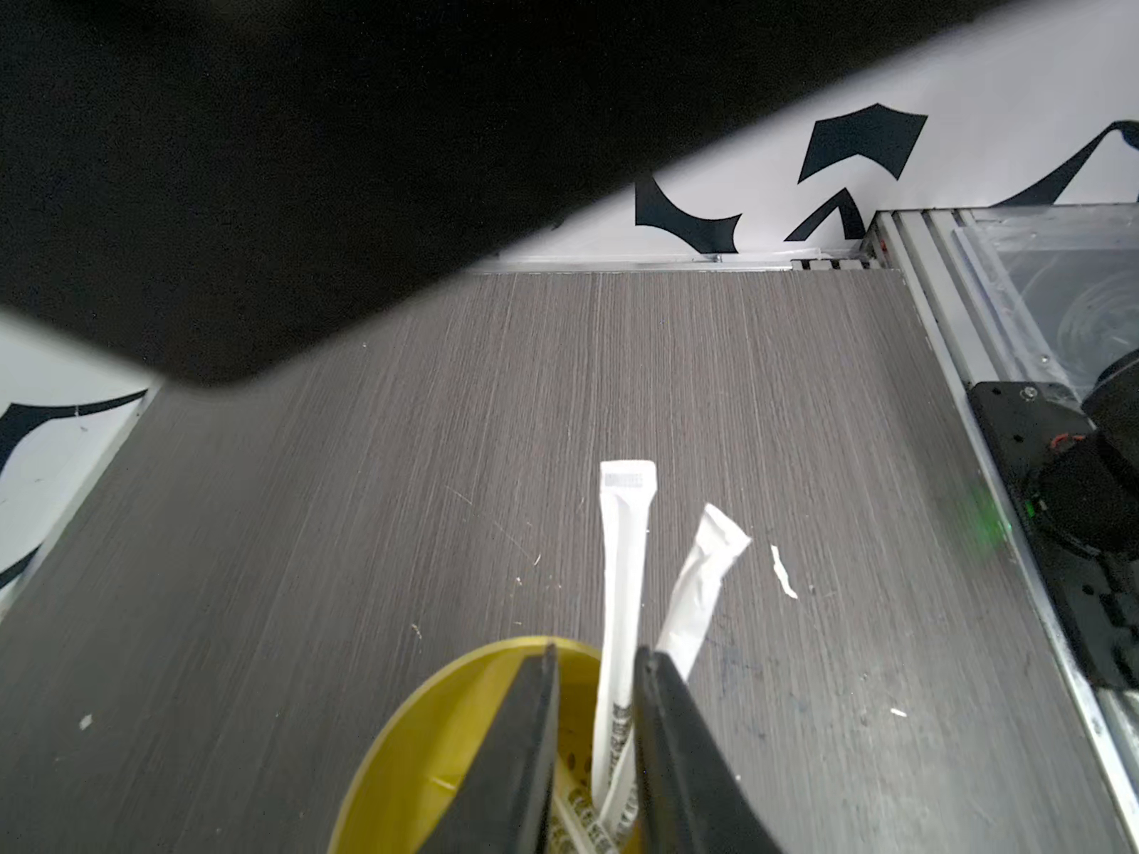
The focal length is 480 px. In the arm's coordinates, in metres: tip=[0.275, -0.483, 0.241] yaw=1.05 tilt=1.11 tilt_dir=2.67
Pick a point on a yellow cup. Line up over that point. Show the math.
Yellow cup: pixel (421, 754)
Where the gripper would land: (626, 749)
Offset right in the image ≈ -0.070 m
Offset up in the image ≈ -0.008 m
Image right, in the arm's axes = (cos(yaw), sin(yaw)) = (cos(1.05), sin(1.05)) = (0.498, 0.867)
Image up, in the arm's axes = (-sin(yaw), cos(yaw)) = (-0.867, 0.498)
Move = offset right × image right + offset up × image up = -0.070 × (0.498, 0.867) + (-0.008) × (-0.867, 0.498) = (-0.028, -0.065) m
Goal = tip + move = (0.275, -0.483) + (-0.028, -0.065) = (0.247, -0.548) m
Distance to move = √((-0.028)² + (-0.065)²) = 0.071 m
Lined up to begin with (within 0.02 m)? 0.071 ≥ 0.02, so no
